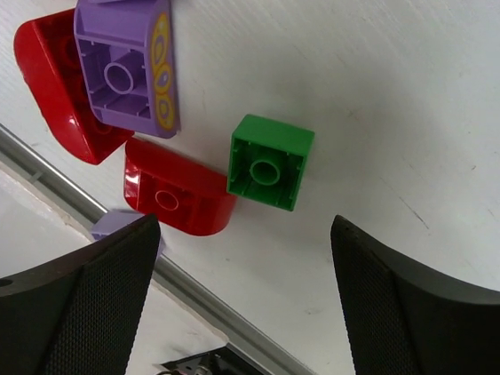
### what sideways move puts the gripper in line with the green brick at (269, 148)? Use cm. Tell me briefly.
Estimate: 1.1 cm to the right.

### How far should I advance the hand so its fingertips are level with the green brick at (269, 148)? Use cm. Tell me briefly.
2.3 cm or so.

